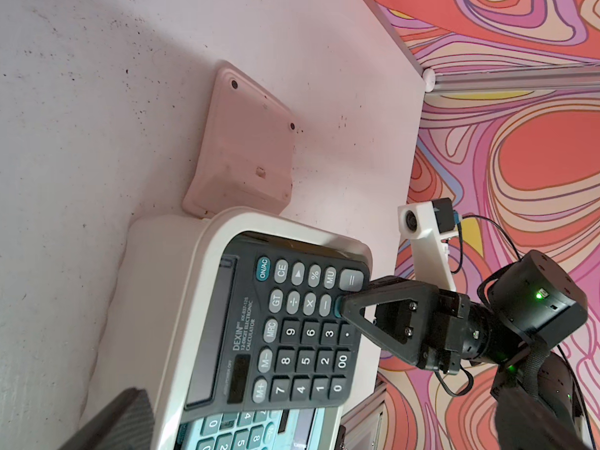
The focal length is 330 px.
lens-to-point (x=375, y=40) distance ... 0.55 m
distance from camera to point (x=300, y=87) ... 0.43 m
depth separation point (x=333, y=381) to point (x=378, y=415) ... 0.52 m
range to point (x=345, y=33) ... 0.49 m
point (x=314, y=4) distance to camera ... 0.43 m
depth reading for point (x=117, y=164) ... 0.29 m
